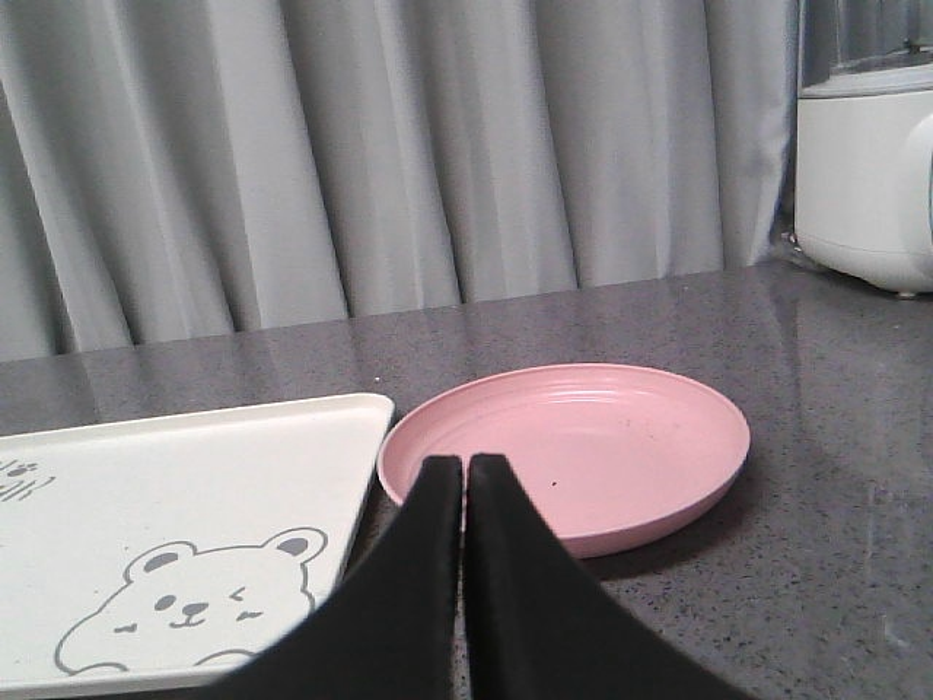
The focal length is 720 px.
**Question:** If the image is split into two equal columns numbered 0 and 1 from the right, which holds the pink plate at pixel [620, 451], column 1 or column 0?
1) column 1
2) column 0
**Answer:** 2

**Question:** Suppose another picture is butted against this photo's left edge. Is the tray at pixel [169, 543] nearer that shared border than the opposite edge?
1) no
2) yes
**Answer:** 2

